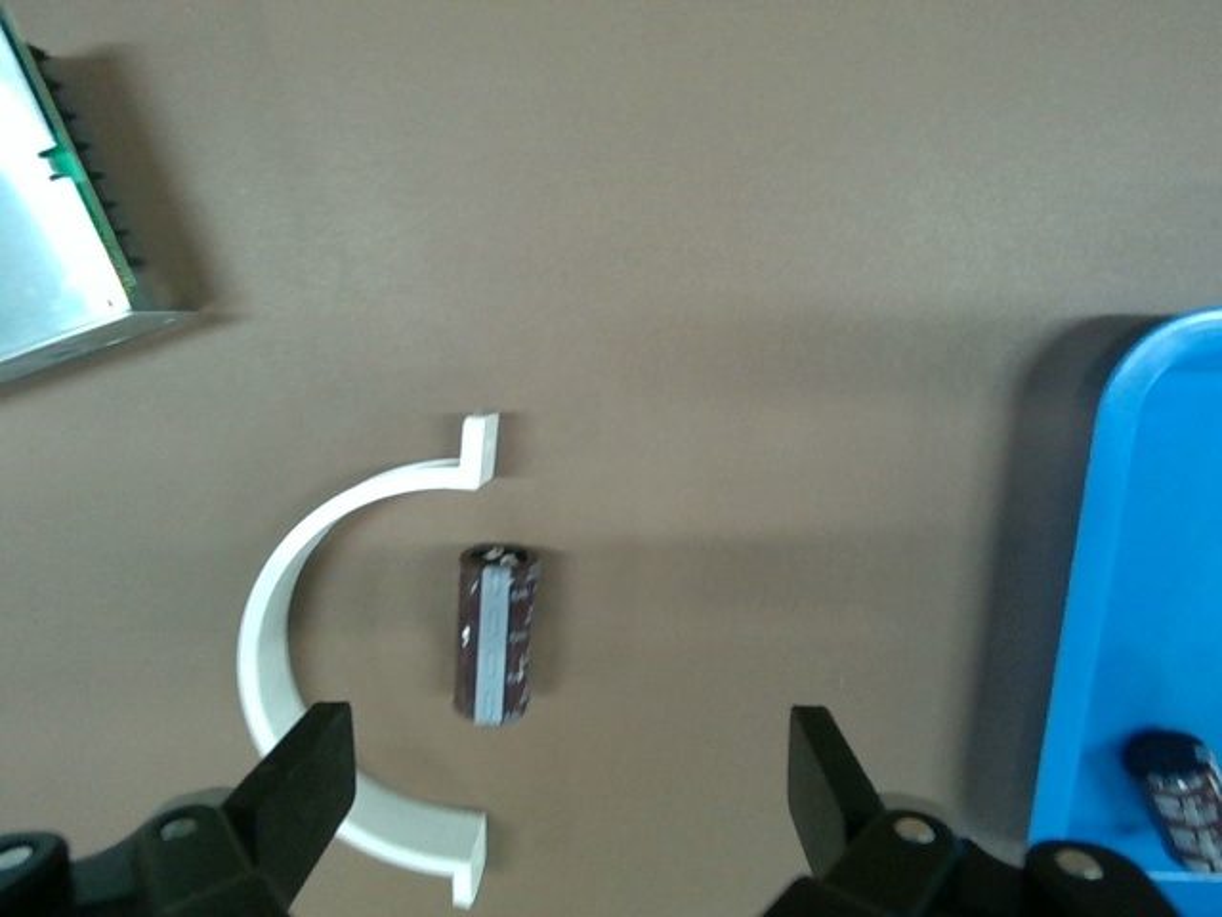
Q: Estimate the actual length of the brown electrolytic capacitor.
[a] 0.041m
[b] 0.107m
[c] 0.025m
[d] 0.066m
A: [d] 0.066m
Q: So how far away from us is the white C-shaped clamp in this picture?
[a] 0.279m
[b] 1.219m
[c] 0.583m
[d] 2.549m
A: [a] 0.279m
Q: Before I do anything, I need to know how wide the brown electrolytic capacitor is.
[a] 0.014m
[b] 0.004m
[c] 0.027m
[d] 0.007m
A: [c] 0.027m
